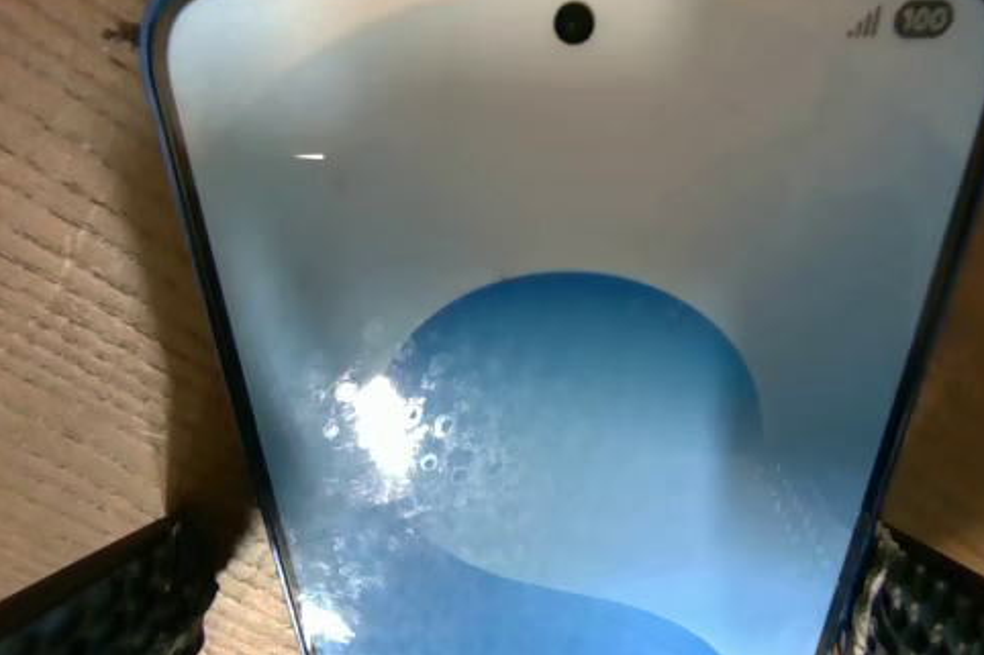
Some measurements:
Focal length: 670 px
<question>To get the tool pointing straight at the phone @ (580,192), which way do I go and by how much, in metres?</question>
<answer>0.007m to the right / 0.055m up</answer>
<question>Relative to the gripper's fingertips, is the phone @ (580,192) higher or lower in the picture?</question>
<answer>higher</answer>
